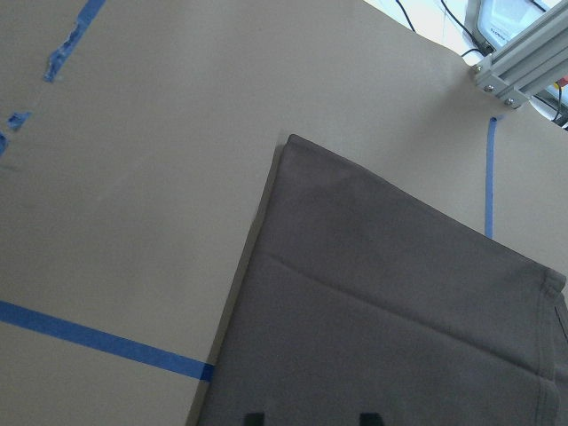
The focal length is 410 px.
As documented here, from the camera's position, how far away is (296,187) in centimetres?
33.1

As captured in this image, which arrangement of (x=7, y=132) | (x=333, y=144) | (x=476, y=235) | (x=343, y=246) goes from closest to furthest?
(x=7, y=132) < (x=343, y=246) < (x=333, y=144) < (x=476, y=235)

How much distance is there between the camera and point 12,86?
26.6cm

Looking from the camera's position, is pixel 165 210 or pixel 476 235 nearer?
pixel 165 210

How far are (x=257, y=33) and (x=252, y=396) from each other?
298 millimetres

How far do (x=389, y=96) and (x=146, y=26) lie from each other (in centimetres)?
23.4

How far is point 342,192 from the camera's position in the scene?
0.348 meters

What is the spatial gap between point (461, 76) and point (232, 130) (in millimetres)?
303

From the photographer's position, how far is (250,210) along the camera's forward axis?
1.009 feet

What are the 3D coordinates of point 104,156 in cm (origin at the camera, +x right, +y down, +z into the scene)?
(-12.0, -3.9, 27.6)

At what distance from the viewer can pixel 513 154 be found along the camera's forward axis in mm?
470

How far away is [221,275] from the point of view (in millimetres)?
282

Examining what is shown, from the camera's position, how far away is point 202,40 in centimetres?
34.2

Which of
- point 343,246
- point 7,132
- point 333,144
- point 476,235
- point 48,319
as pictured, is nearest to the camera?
point 48,319

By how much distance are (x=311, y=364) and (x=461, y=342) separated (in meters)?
0.145

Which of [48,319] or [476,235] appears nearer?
[48,319]

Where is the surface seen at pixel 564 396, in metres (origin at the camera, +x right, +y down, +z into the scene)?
(0.258, 0.167, 0.377)

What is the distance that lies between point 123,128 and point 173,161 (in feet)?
0.133

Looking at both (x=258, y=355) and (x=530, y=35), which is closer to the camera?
(x=258, y=355)

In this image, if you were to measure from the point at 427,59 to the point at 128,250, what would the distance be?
38.1 cm

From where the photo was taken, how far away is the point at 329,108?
1.231 feet

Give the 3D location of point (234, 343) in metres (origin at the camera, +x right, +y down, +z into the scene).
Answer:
(-0.032, 0.083, 0.267)

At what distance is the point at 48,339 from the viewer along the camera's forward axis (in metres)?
0.229
